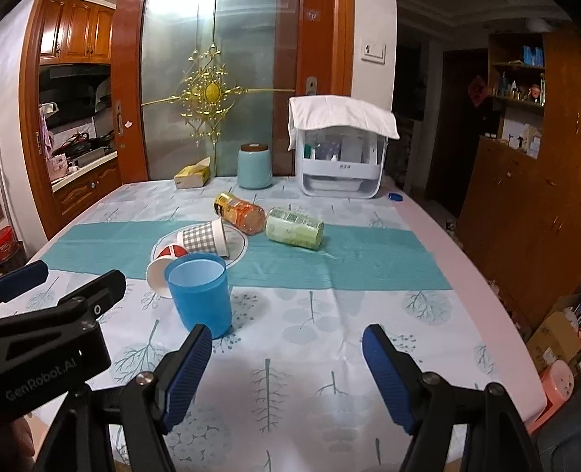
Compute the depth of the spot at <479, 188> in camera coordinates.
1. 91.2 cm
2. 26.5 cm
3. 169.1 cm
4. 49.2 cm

3

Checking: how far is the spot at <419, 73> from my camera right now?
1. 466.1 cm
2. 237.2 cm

2

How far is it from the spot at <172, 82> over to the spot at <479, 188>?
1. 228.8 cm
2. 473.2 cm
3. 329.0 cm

1

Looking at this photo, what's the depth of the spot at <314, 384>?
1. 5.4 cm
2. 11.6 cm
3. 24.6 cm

3

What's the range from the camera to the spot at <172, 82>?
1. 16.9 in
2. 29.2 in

2

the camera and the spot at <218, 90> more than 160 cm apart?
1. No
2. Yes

1

